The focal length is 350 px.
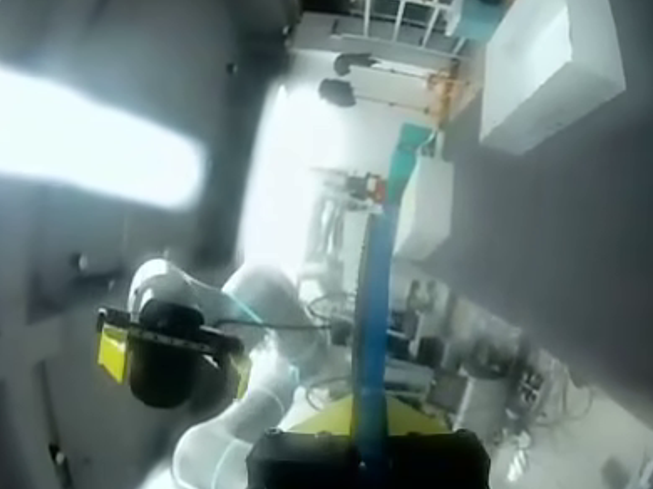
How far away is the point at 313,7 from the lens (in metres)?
4.79

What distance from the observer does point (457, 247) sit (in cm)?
107.7

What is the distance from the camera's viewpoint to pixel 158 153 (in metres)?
3.38

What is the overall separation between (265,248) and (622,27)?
461.6cm

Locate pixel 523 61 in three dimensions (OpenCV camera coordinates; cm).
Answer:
(43.7, -43.9, 64.9)

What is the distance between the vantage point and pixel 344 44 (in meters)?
4.70

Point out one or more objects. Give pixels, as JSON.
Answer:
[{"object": "insole", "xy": [372, 349]}]

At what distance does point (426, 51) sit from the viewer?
447.6 cm

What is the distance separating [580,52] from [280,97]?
4908mm

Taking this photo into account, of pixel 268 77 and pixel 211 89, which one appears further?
pixel 268 77

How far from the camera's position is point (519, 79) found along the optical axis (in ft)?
2.08

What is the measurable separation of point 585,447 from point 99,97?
3.81 m

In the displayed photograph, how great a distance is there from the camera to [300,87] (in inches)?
189.30

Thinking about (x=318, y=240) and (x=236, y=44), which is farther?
(x=236, y=44)

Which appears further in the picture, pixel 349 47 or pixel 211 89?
pixel 349 47

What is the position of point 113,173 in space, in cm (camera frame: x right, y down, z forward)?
(-193.0, -65.3, 271.9)

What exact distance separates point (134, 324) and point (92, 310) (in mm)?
3051

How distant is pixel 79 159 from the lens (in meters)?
2.26
